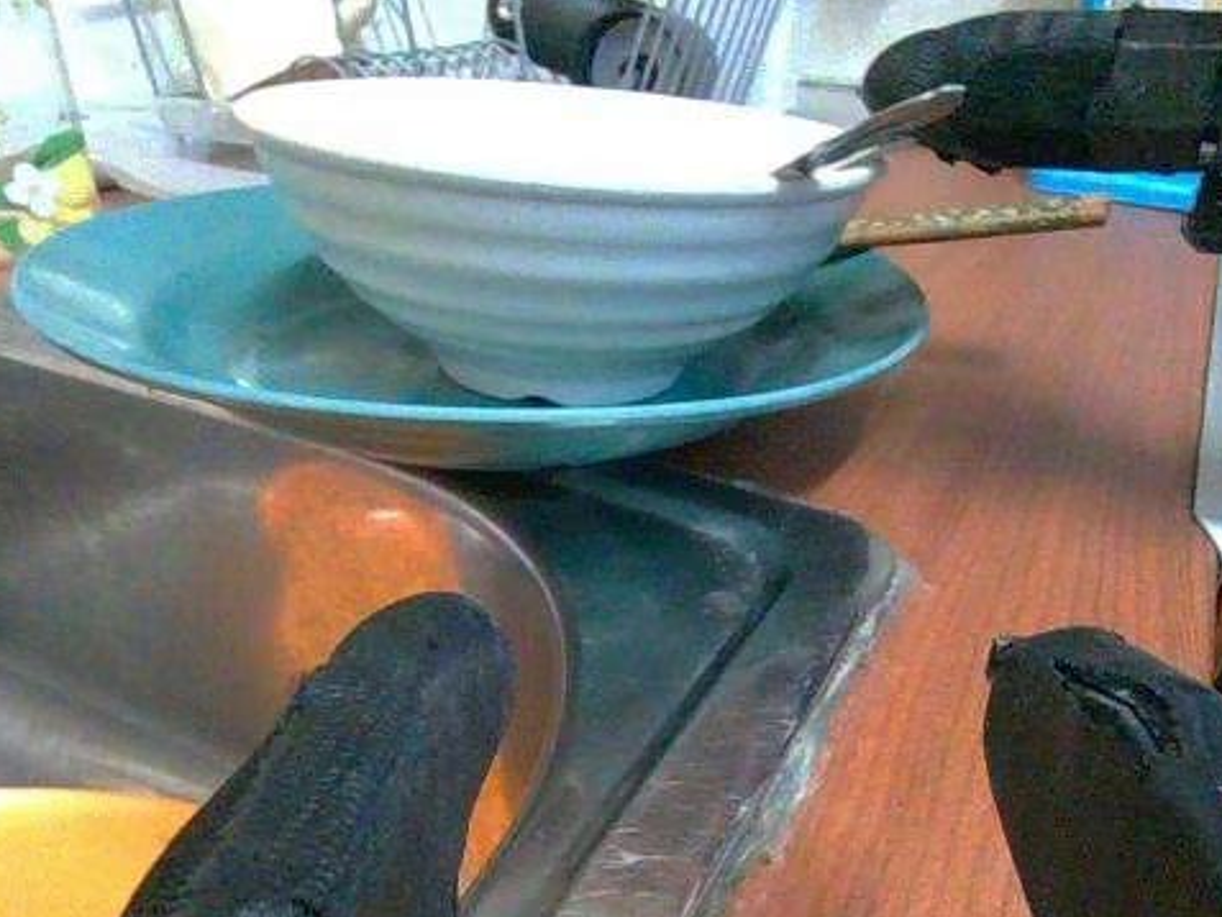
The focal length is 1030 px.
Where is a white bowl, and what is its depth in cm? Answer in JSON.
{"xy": [567, 236], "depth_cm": 20.9}
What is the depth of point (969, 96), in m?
0.222
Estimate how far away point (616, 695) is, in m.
0.192
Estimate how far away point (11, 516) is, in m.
0.346
